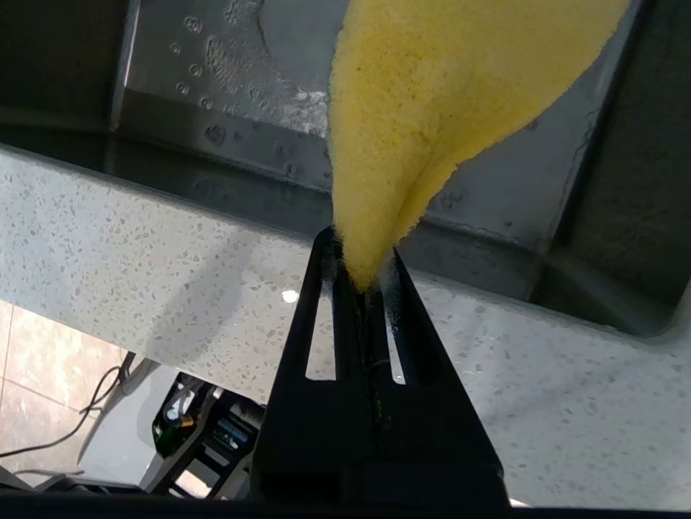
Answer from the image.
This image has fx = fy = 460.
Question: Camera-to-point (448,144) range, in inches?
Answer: 3.8

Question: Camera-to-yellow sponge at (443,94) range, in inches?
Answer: 3.7

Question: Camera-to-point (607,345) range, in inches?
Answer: 9.3

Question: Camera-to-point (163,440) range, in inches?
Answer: 40.6

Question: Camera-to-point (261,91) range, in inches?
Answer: 18.4

